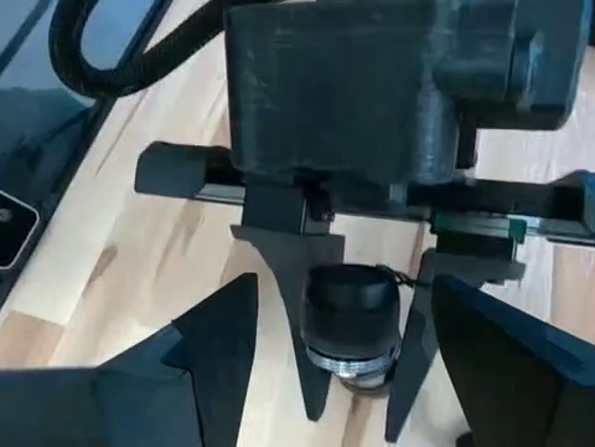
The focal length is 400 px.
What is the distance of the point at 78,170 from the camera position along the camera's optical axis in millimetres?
355

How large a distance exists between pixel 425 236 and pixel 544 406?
0.198 meters

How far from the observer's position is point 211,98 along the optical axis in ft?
1.180

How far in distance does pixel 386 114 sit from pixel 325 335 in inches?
2.93

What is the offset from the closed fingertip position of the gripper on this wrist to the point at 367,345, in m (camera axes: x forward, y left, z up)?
(0.023, -0.008, -0.022)

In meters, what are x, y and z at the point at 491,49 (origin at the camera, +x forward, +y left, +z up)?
(0.090, -0.045, 0.041)

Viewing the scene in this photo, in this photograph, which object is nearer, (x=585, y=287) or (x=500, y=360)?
(x=500, y=360)

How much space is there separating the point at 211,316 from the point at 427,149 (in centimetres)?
6.2

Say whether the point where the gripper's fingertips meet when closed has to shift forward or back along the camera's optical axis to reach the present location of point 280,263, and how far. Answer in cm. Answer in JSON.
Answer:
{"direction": "forward", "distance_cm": 4.9}

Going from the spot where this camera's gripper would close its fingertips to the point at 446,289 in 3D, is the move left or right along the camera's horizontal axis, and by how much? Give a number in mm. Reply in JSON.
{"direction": "right", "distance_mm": 20}

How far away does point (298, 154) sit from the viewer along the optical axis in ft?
0.345

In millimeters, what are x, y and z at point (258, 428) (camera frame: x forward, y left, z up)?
(220, 21, -114)

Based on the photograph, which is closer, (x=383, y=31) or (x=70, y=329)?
(x=383, y=31)

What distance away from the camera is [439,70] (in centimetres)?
9.3

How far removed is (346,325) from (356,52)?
0.082 metres

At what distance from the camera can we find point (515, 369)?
0.216 ft

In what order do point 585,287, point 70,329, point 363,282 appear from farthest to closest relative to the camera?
point 70,329
point 585,287
point 363,282

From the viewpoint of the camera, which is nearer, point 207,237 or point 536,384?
point 536,384

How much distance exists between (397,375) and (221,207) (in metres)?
0.184

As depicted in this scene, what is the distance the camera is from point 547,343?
0.064 meters

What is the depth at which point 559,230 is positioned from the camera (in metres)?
0.136

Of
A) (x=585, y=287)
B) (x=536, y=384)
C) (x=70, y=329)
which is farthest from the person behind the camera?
(x=70, y=329)

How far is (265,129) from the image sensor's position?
0.349 ft

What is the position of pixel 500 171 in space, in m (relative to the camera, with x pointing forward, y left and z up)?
(0.262, -0.137, 0.035)

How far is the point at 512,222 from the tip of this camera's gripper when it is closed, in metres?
0.075

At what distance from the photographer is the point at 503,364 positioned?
6.9cm

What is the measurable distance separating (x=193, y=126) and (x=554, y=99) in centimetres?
30.0
